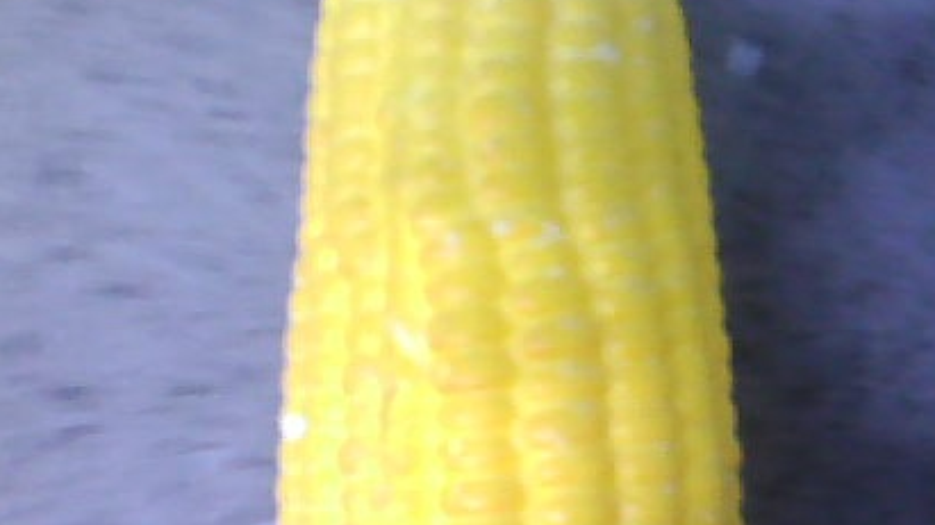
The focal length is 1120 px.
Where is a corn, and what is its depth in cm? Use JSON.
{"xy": [506, 380], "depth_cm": 9.1}
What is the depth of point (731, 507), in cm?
10.2
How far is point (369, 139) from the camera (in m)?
0.102
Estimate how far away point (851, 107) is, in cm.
16.4
